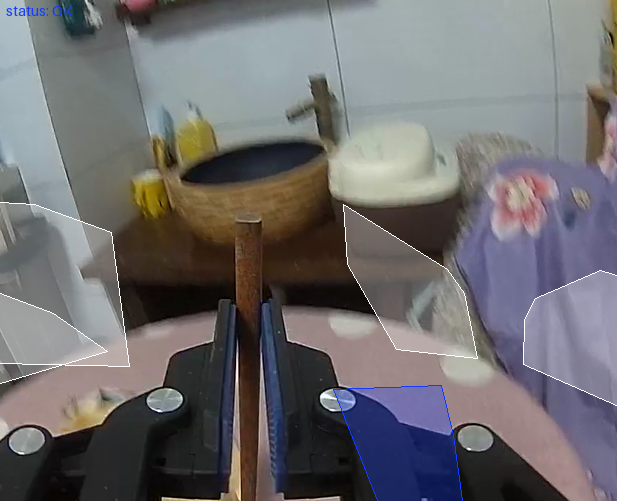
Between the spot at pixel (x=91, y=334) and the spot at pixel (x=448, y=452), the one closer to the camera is the spot at pixel (x=448, y=452).
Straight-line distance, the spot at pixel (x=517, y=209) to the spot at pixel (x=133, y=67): 1077mm.
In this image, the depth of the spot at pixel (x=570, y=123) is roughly 1051mm.
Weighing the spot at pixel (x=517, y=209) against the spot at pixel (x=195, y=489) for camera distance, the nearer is the spot at pixel (x=195, y=489).
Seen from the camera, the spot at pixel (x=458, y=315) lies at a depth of 798mm.
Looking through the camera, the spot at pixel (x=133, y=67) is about 1150mm away.
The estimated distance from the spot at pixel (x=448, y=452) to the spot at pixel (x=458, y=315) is 775mm.
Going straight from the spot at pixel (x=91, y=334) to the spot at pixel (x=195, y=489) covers 1245mm.
